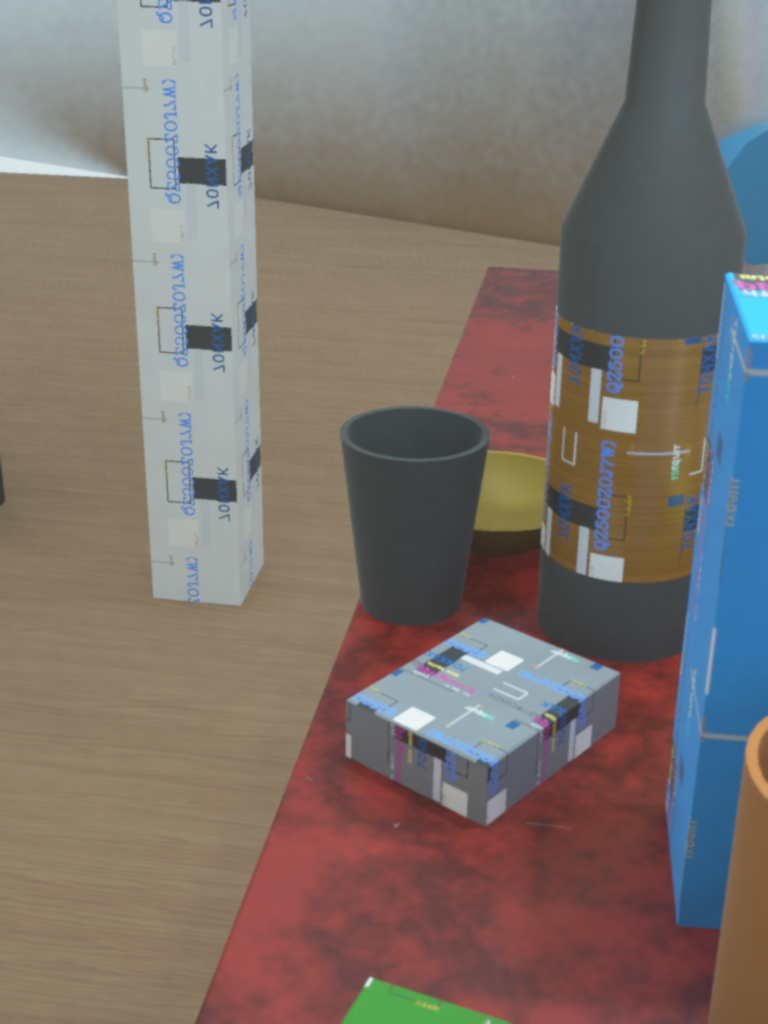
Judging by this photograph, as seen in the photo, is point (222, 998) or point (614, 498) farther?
point (614, 498)

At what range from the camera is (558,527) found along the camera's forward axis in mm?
639

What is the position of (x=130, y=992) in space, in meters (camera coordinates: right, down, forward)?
(-0.262, 0.497, 1.501)

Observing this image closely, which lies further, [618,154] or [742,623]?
[618,154]

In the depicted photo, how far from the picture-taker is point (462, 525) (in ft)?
2.15

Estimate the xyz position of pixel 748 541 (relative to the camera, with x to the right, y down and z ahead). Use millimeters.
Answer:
(107, 9, 426)

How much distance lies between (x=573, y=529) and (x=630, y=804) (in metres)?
0.13

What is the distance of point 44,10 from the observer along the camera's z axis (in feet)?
16.66

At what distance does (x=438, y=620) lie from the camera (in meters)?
0.68

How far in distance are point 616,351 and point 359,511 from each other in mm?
141

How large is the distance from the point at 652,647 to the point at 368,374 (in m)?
2.65

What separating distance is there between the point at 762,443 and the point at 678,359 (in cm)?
17.9

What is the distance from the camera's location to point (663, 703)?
615 millimetres

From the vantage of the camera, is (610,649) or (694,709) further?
(610,649)

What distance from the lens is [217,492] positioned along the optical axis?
85.87 inches

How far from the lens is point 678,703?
0.53 metres

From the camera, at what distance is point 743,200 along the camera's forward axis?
876 millimetres
